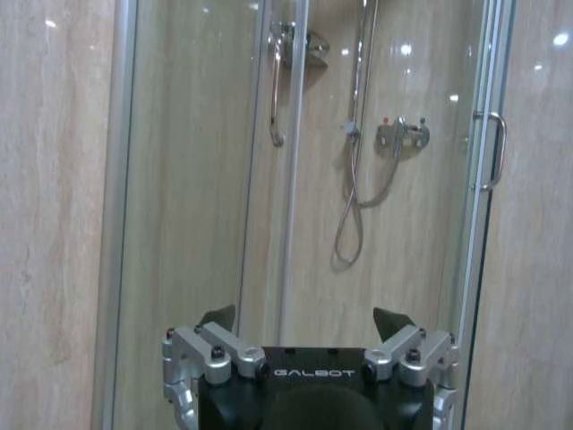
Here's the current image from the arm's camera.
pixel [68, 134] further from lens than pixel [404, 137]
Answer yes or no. no
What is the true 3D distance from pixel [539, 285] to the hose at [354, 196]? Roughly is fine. 0.7 metres
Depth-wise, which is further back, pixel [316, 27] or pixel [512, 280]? pixel [316, 27]
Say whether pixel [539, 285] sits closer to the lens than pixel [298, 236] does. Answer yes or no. yes
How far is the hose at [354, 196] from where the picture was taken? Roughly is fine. 1.3 metres
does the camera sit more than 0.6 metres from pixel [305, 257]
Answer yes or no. yes
